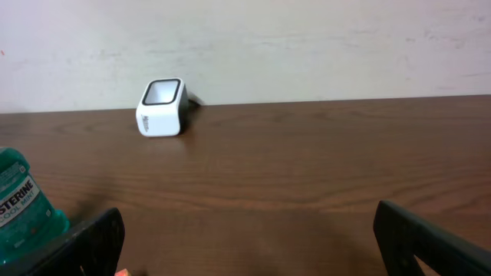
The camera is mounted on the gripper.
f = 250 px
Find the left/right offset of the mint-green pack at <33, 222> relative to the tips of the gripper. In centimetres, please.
left: 22.4 centimetres
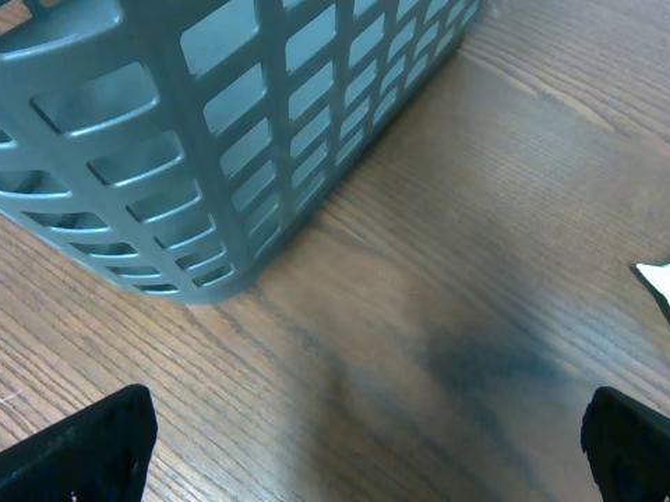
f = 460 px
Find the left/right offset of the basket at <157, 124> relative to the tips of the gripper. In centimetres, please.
left: 5.2 centimetres
